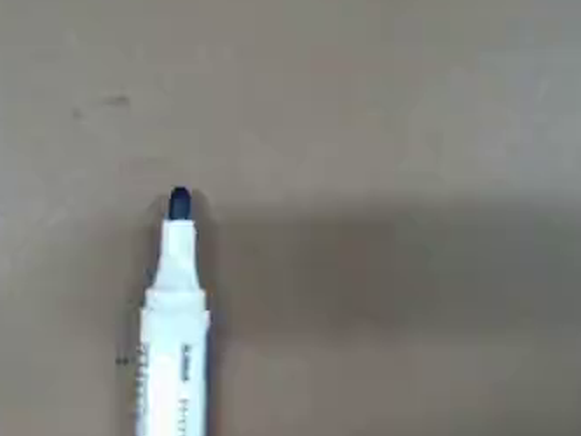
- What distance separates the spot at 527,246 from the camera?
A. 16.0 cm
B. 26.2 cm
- A
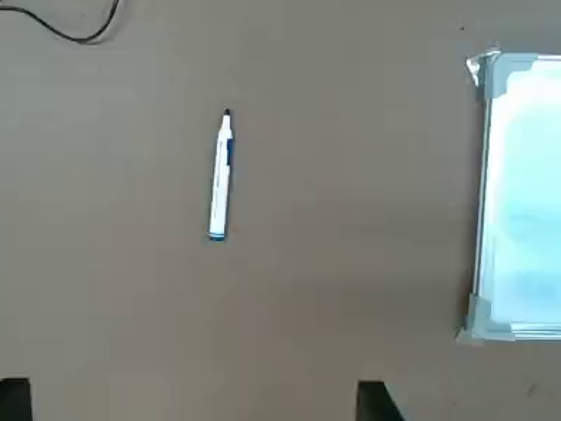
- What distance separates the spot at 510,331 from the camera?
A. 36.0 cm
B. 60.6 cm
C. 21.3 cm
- B
